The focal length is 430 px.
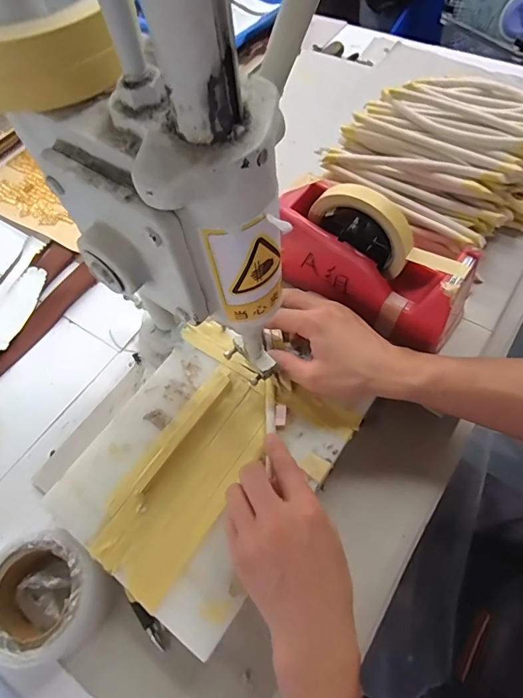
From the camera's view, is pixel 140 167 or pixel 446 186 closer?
pixel 140 167

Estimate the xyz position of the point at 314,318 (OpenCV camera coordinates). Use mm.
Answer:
(47, -27, 377)

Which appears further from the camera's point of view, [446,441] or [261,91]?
[446,441]

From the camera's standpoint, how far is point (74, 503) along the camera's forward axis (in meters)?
0.38

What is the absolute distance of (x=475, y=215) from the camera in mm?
434

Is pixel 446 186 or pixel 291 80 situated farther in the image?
pixel 291 80

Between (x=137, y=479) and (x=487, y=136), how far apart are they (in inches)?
18.70

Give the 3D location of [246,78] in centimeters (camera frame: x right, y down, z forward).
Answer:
(-0.7, -13.2, 20.9)

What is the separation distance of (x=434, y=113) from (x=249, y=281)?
0.35m

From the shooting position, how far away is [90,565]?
375 millimetres

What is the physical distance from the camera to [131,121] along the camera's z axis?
7.97 inches

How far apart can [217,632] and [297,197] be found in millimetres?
383

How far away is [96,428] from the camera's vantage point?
0.48 metres

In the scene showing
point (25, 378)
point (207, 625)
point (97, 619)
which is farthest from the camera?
point (25, 378)

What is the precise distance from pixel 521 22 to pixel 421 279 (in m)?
1.40

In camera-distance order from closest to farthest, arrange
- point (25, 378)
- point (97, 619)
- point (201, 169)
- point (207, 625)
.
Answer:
1. point (201, 169)
2. point (207, 625)
3. point (97, 619)
4. point (25, 378)

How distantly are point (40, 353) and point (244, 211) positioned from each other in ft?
1.37

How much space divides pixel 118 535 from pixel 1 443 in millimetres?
209

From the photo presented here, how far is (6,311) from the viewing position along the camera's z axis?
0.56 m

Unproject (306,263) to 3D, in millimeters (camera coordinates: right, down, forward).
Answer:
(46, -87, 434)

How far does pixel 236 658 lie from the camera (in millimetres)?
369

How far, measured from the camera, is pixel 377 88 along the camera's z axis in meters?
0.68

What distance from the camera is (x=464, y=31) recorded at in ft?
4.36
